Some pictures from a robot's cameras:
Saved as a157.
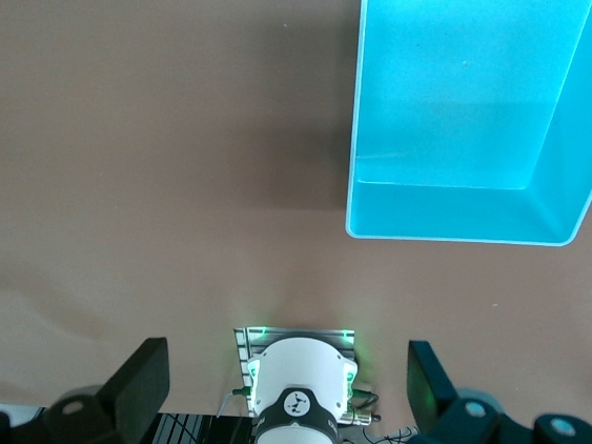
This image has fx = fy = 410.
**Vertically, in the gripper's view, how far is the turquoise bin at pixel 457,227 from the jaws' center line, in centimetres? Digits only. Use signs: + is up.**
0.1

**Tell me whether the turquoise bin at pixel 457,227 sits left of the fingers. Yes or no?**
no

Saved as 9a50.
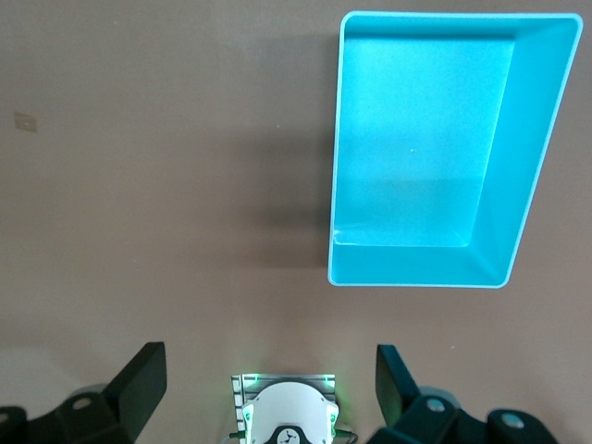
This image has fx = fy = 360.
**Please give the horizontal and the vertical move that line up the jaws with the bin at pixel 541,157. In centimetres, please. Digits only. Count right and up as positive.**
[29.0, 10.6]

